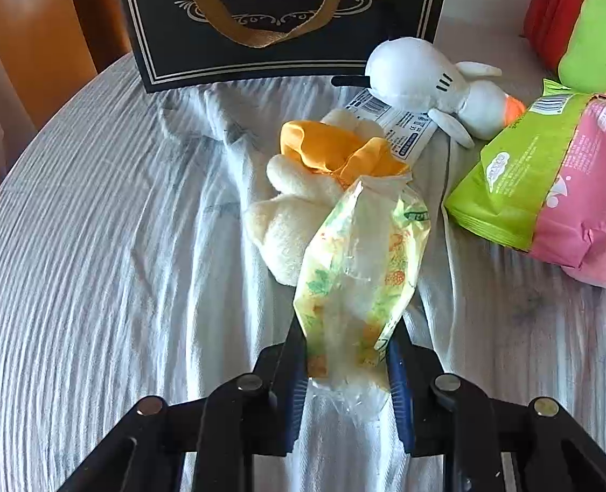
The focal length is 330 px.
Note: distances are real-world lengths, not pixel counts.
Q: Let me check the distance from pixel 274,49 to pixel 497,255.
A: 24.6 cm
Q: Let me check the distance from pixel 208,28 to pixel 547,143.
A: 27.5 cm
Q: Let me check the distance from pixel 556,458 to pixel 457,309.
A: 12.2 cm
